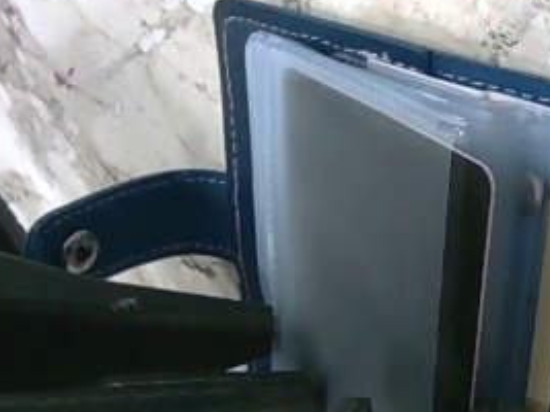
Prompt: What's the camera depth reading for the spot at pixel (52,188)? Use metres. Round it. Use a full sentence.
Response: The spot at pixel (52,188) is at a depth of 0.30 meters.

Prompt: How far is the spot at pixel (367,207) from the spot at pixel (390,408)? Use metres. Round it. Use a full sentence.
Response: The distance of the spot at pixel (367,207) from the spot at pixel (390,408) is about 0.04 meters.

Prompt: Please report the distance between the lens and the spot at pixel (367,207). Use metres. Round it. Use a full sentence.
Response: Relative to the camera, the spot at pixel (367,207) sits at a depth of 0.15 meters.

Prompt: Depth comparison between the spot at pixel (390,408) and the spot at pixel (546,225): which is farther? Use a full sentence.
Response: Comparing how far the spot at pixel (390,408) and the spot at pixel (546,225) are from the camera, the farther is the spot at pixel (390,408).

